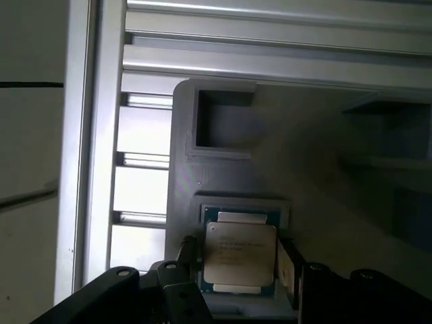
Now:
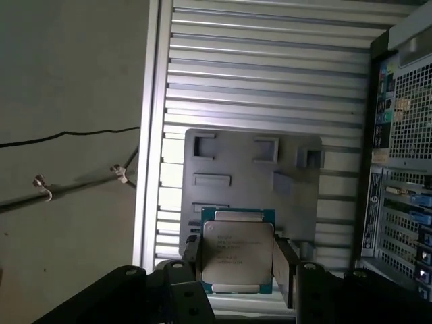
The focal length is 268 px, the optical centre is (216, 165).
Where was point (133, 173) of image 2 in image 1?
hidden
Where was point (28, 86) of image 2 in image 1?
out of view
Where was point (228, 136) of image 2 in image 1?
[282, 99]
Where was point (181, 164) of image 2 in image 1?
[164, 170]
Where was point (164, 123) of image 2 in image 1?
[123, 71]
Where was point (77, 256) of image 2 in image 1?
[49, 280]
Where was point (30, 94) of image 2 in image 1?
out of view
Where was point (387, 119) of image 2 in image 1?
out of view
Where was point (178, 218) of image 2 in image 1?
hidden
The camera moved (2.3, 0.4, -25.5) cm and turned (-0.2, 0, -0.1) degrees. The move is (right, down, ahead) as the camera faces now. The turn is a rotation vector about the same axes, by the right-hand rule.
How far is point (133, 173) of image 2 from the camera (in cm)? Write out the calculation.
In image 1: hidden, so can't triangulate
Estimated depth ≈ 107.4 cm
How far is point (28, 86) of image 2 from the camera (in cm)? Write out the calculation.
In image 1: out of view, so can't triangulate
Estimated depth ≈ 124.9 cm
